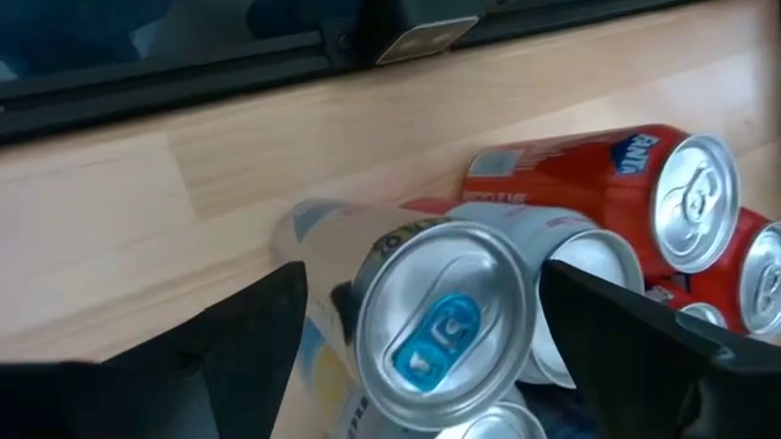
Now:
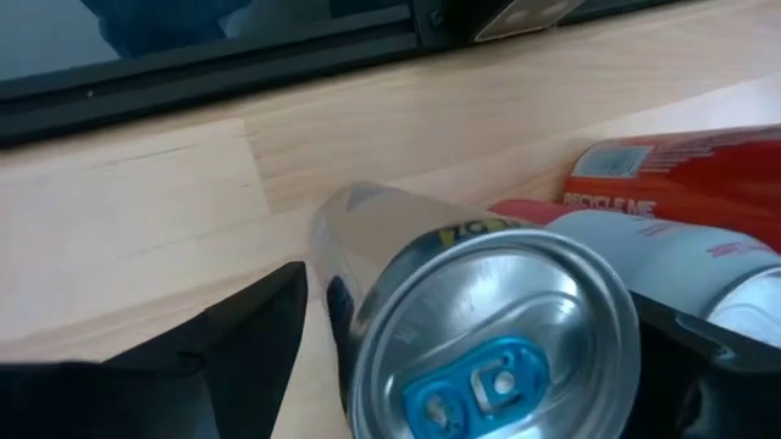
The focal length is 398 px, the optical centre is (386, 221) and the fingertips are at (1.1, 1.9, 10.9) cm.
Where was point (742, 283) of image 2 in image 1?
[562, 245]
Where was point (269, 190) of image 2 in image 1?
[197, 198]
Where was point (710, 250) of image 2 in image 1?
[548, 223]
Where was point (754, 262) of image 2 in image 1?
[574, 229]
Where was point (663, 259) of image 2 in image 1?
[516, 231]
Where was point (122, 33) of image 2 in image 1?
[17, 47]
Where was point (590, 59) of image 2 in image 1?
[478, 78]
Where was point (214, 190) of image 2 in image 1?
[141, 200]
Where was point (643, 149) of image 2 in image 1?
[517, 152]
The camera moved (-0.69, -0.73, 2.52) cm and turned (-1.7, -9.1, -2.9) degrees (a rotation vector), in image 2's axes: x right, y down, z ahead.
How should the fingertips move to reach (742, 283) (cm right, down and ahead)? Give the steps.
In image 1: (562, 245)
Lens distortion: small
With the camera's turn undone = (562, 245) rotated by (1.7, 9.1, 2.9) degrees = (642, 246)
Disparity in x = 642 − 742 = -100 px
Pixels from centre = 642 − 386 = 256 px
Depth = (focal length × move right − pixels from centre × move ahead) ÷ disparity = (398 × (-0.69) − 256 × 2.52) ÷ (-100) = (-274.62 − 645.12) ÷ (-100) = -919.74 ÷ (-100) = 9.2 cm
Right of the camera = (x − centre x) × depth ÷ focal length = (742 − 386) × 9.2 ÷ 398 = 8.2 cm
Down from the camera = (y − centre y) × depth ÷ focal length = (283 − 221) × 9.2 ÷ 398 = 1.4 cm
Offset = (right, down, depth) − fingertips = (8.2, 1.4, 9.2) − (1.1, 1.9, 10.9) = (7.1, -0.5, -1.7) cm
Between the fingers? no
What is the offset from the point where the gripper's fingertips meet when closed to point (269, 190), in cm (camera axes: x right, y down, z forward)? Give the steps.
In image 1: (197, 198)
Lens distortion: small
With the camera's turn undone = (197, 198) rotated by (1.7, 9.1, 2.9) degrees = (271, 180)
Disparity in y = 180 − 190 = -10 px
Pixels from centre = 180 − 221 = -41 px
Depth = (focal length × move down − pixels from centre × move ahead) ÷ disparity = (398 × (-0.73) − (-41) × 2.52) ÷ (-10) = (-290.54 − (-103.32)) ÷ (-10) = -187.22 ÷ (-10) = 18.7 cm
Right of the camera = (x − centre x) × depth ÷ focal length = (269 − 386) × 18.7 ÷ 398 = -5.5 cm
Down from the camera = (y − centre y) × depth ÷ focal length = (190 − 221) × 18.7 ÷ 398 = -1.5 cm
Offset = (right, down, depth) − fingertips = (-5.5, -1.5, 18.7) − (1.1, 1.9, 10.9) = (-6.6, -3.4, 7.8) cm
Between the fingers? no
